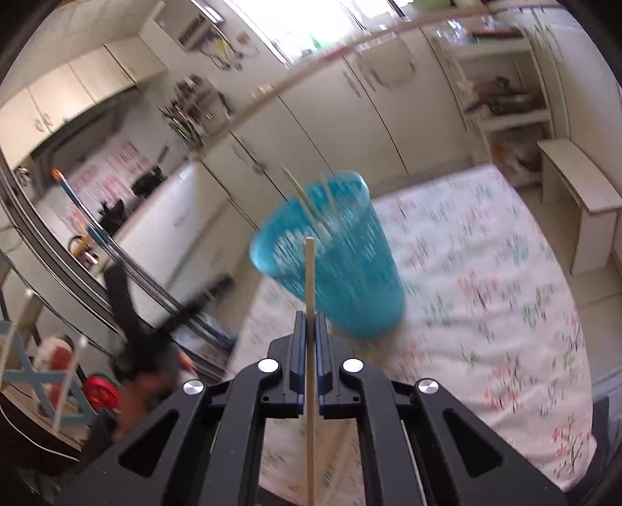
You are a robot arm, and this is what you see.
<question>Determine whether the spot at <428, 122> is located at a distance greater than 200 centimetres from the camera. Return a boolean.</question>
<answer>False</answer>
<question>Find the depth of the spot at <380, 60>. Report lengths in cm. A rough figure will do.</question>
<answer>The depth of the spot at <380, 60> is 62 centimetres.</answer>
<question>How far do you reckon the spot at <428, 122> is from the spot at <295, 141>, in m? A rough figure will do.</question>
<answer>The Euclidean distance from the spot at <428, 122> to the spot at <295, 141> measures 0.67 metres.</answer>
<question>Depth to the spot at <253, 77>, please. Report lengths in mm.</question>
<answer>The depth of the spot at <253, 77> is 1288 millimetres.</answer>
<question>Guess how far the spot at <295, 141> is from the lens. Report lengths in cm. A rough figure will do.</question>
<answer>The spot at <295, 141> has a depth from the camera of 112 centimetres.</answer>
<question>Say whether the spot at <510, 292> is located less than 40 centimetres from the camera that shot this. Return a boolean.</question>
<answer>True</answer>
